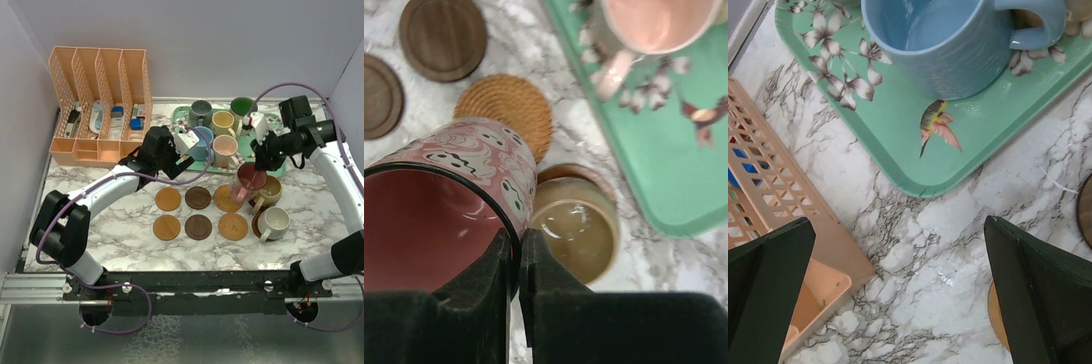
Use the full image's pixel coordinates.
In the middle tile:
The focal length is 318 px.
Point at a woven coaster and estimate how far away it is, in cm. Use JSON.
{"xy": [503, 107], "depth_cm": 33.5}
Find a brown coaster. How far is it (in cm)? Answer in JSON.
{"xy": [561, 171], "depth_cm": 34.6}
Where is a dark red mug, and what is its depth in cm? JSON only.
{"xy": [437, 217], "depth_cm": 20.4}
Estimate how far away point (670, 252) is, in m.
0.376
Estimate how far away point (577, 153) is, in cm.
35.1
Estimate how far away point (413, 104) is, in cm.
34.0
